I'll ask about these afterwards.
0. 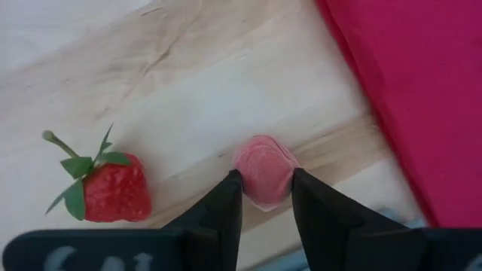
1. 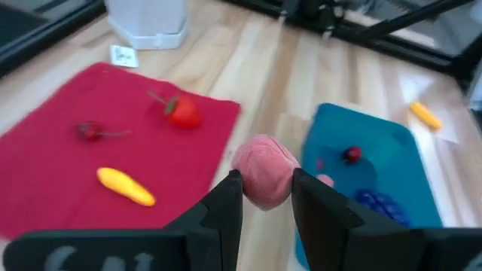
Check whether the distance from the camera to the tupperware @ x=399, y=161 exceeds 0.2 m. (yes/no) Yes
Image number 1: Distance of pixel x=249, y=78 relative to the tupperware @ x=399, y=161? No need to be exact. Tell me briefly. roughly 0.25 m
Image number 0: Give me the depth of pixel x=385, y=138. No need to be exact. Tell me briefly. 0.13 m from the camera.
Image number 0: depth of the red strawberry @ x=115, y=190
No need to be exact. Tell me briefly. Estimated at 0.10 m.
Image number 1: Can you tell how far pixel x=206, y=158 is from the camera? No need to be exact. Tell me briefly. It's roughly 0.30 m from the lens.
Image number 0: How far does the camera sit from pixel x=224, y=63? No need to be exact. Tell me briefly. Somewhere near 0.14 m.
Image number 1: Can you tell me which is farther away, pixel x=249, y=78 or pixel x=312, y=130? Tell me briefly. Pixel x=249, y=78 is more distant.
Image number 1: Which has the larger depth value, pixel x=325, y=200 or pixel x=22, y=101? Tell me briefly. Pixel x=22, y=101 is the more distant one.
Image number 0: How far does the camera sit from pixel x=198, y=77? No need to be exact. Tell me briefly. About 0.13 m from the camera.
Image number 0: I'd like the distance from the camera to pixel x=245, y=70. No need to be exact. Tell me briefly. Roughly 0.14 m.
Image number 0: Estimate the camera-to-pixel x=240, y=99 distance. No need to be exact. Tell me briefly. It's 0.13 m away.
